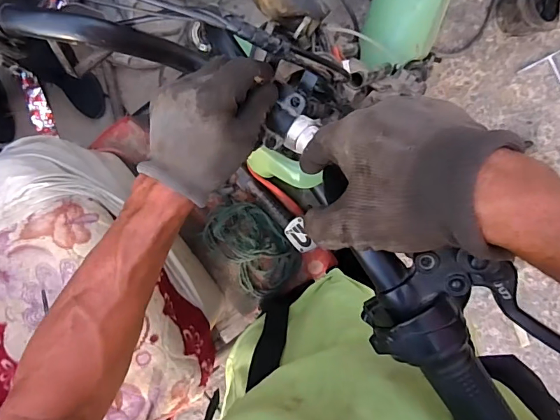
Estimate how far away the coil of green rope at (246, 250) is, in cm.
104.4
